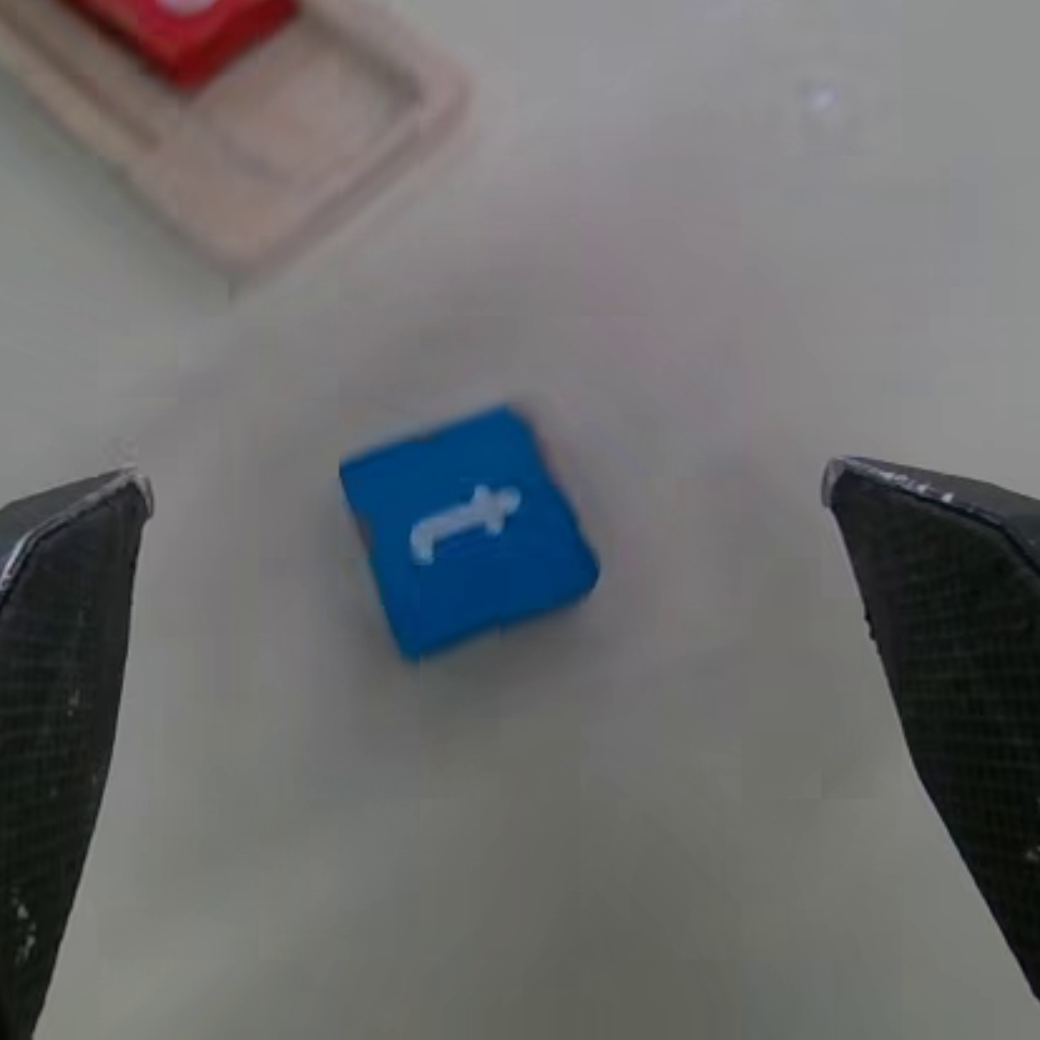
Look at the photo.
[request] How wide do my fingers need to spread to hold the blue block at <473, 531>?
[reply] My estimate is 0.028 metres.
